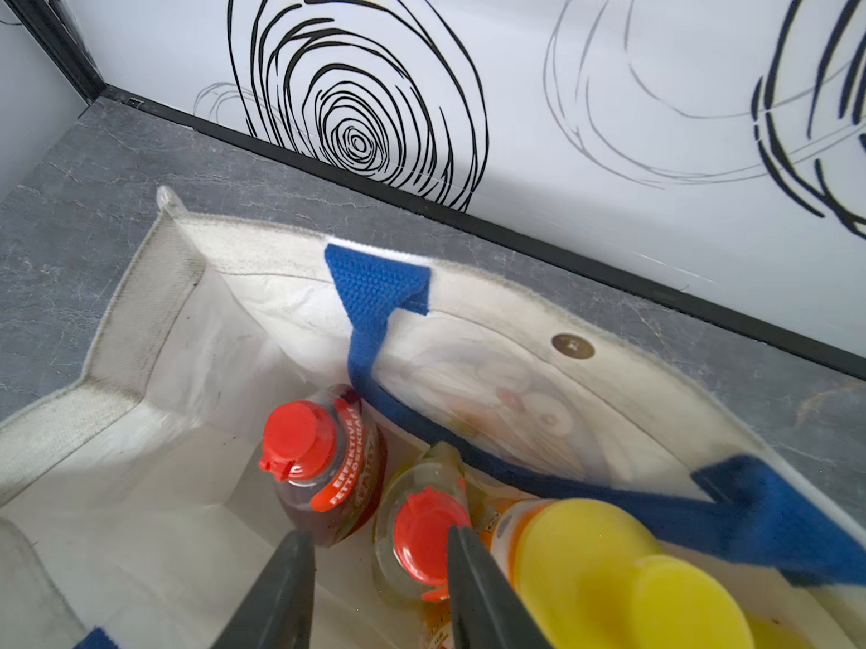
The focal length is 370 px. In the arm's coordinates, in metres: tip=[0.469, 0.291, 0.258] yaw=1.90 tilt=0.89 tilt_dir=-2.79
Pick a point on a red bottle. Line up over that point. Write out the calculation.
Red bottle: at (324, 444)
Going straight down, the gripper lands at: (385, 536)
Error right in the image: about -0.025 m
Error up in the image: about 0.031 m
Image right, in the arm's axes = (cos(yaw), sin(yaw)) = (cos(1.90), sin(1.90)) = (-0.323, 0.946)
Image up, in the arm's axes = (-sin(yaw), cos(yaw)) = (-0.946, -0.323)
Move = error right * image right + error up * image up = -0.025 * (-0.323, 0.946) + 0.031 * (-0.946, -0.323) = (-0.021, -0.034) m
Goal = tip + move = (0.469, 0.291) + (-0.021, -0.034) = (0.448, 0.257) m
Length of the move = sqrt((-0.021)^2 + (-0.034)^2) = 0.040 m
Lined up before the move (within 0.02 m)? 0.040 >= 0.02, so no
